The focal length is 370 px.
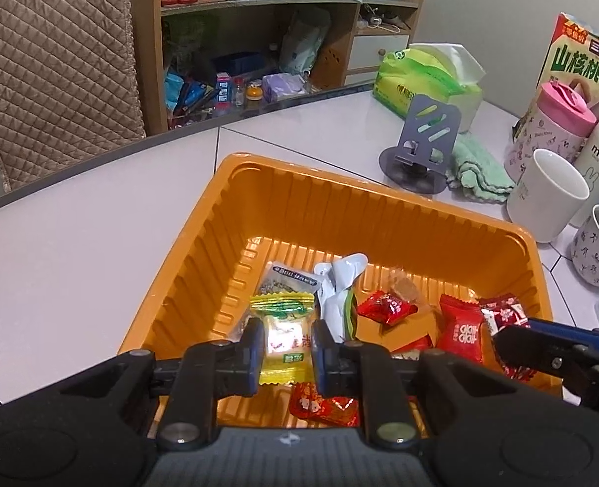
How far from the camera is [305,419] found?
0.748 feet

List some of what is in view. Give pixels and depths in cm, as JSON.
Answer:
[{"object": "tissue pack", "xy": [427, 77], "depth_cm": 45.5}, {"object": "quilted chair", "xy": [51, 73], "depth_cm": 68.0}, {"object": "grey phone stand", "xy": [425, 142], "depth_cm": 37.5}, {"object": "orange ribbed tray", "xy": [348, 201], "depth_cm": 29.6}]

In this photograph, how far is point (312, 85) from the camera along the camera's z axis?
3.851 ft

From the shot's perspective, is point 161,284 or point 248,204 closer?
point 161,284

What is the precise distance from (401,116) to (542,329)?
435 millimetres

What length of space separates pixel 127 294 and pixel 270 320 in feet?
0.534

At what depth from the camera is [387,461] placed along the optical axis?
0.053 m

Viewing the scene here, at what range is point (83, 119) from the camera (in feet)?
2.659

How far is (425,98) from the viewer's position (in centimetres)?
36.8

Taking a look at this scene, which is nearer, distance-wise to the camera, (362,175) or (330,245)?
(330,245)

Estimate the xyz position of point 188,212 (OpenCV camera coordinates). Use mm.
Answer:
(-105, -30, 340)

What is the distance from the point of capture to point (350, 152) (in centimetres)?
43.9

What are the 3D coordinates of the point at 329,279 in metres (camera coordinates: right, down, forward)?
(0.023, 0.027, 0.281)

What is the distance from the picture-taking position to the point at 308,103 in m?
0.507

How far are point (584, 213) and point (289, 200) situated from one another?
412 millimetres

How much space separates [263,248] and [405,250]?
123mm

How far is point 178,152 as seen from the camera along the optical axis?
15.55 inches

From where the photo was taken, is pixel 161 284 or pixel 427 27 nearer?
pixel 161 284
